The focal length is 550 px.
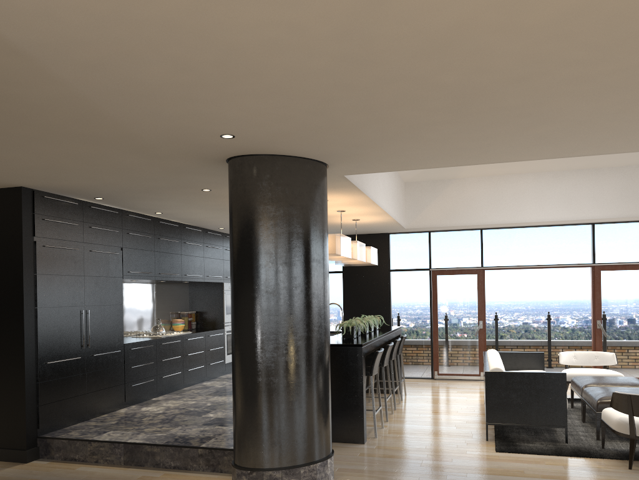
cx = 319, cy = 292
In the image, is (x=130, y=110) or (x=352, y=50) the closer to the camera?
(x=352, y=50)

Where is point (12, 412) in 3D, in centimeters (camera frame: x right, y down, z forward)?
(-306, 119, 549)

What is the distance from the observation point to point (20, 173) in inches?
193

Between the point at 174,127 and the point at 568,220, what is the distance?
735cm

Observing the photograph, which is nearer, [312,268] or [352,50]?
[352,50]

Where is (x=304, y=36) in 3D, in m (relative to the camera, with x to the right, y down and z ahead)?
(-0.06, -1.12, 2.41)

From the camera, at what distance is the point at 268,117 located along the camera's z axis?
3502mm

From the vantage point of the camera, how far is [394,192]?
336 inches

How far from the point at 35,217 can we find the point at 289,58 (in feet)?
13.3

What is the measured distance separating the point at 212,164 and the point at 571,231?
283 inches

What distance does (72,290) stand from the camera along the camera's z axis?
19.9 ft

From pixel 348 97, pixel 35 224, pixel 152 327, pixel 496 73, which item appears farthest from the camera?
pixel 152 327

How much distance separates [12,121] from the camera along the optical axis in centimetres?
348

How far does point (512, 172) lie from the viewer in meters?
9.19

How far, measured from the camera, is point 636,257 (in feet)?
30.4

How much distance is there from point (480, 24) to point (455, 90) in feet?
2.49

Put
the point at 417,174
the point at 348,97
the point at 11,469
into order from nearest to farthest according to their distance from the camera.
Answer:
the point at 348,97 → the point at 11,469 → the point at 417,174

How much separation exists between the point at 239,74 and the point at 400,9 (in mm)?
950

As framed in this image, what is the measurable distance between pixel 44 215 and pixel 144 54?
3765 mm

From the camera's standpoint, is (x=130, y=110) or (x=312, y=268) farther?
(x=312, y=268)

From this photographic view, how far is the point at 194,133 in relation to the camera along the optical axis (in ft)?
12.5

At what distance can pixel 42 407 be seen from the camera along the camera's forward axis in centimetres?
563

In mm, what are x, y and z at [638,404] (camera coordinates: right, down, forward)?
(2816, 982, 4870)
